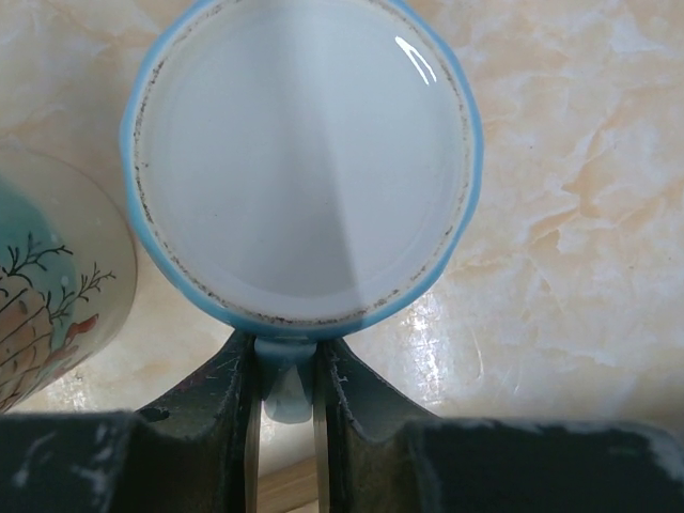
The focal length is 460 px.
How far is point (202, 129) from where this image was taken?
0.093 meters

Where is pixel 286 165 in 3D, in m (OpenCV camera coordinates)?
(-0.012, -0.019, 0.096)

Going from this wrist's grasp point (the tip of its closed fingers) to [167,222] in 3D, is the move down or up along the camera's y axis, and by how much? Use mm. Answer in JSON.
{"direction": "up", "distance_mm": 28}

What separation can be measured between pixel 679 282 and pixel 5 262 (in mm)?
247

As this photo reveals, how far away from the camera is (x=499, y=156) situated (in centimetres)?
19.1

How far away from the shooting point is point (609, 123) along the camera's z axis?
19.4 cm

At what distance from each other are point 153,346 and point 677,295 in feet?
0.731

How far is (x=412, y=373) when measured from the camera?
0.201 m

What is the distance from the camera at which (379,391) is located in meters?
0.087

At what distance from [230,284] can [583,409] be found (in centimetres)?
18.2

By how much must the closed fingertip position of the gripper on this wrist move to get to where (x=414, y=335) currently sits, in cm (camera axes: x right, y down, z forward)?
(4.7, 1.2, 5.0)

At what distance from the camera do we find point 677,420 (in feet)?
0.705

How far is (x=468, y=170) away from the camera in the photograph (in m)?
0.102

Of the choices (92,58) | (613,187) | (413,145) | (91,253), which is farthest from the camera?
(613,187)

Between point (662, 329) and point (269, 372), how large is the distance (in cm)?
18.2

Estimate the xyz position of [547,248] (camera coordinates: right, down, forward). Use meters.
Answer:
(0.085, -0.003, 0.199)

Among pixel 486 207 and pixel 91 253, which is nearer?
pixel 91 253

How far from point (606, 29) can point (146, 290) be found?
0.210m

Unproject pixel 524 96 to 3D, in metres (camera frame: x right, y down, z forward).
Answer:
(0.072, -0.063, 0.189)

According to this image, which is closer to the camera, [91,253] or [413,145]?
[413,145]

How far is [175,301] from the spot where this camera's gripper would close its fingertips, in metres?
0.065

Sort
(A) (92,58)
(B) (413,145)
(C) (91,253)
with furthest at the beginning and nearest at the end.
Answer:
1. (A) (92,58)
2. (C) (91,253)
3. (B) (413,145)

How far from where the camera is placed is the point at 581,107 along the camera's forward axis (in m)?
0.192

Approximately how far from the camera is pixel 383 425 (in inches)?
2.65

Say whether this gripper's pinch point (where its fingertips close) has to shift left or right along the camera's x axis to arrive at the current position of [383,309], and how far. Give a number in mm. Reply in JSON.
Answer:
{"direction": "right", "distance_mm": 26}

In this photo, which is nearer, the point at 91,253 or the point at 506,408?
the point at 91,253

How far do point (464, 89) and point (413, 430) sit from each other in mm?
85
